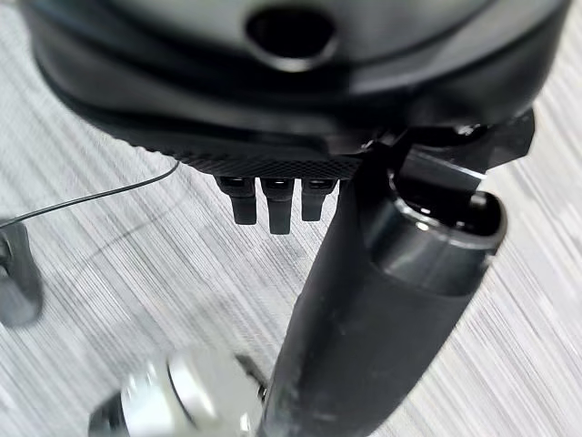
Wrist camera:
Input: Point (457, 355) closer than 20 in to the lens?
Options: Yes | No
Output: No
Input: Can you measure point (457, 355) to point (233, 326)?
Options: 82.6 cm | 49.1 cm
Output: 49.1 cm
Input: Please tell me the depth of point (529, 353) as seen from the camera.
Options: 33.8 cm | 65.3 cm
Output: 65.3 cm
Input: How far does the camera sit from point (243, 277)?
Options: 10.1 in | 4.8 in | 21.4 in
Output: 21.4 in
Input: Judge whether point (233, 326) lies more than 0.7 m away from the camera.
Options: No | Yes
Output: No
